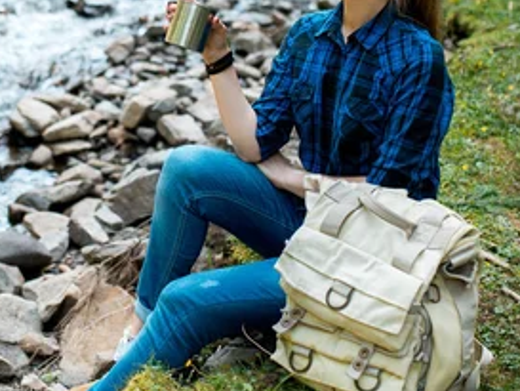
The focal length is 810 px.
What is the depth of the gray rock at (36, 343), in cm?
484.0
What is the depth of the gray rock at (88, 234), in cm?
595.7
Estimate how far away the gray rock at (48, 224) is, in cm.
619.5
